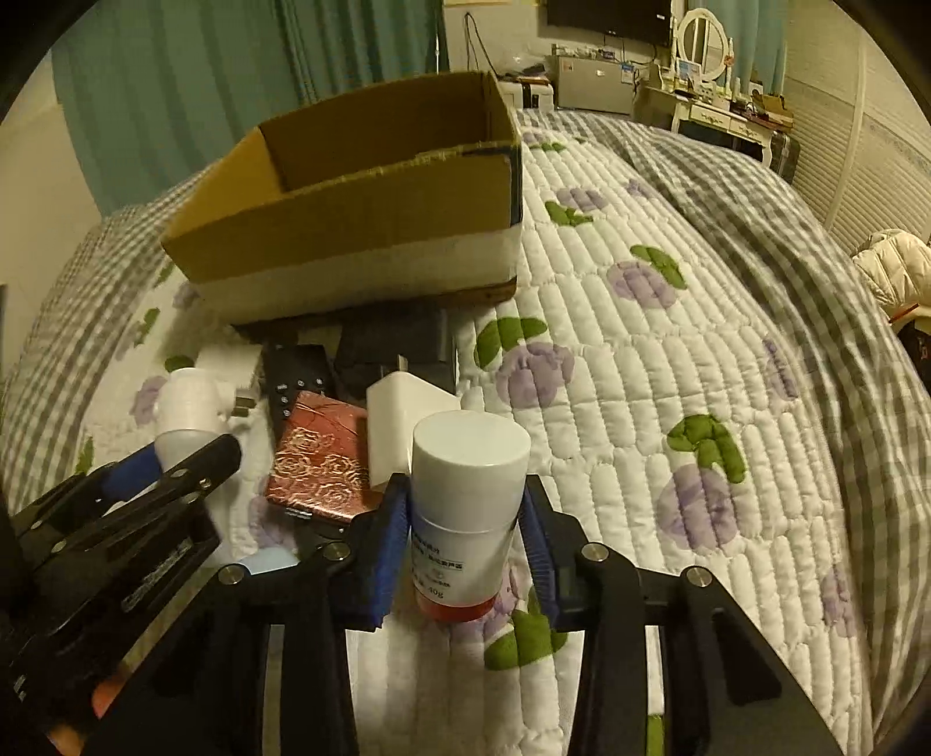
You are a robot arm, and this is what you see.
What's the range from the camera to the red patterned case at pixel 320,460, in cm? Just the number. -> 15.9
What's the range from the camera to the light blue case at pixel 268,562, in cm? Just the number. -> 13.3
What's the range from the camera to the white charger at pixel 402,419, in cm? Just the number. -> 15.2
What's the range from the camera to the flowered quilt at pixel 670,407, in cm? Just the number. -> 16.5
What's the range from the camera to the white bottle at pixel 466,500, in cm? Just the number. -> 8.9
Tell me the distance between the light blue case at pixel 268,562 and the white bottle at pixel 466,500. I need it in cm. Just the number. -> 11.2
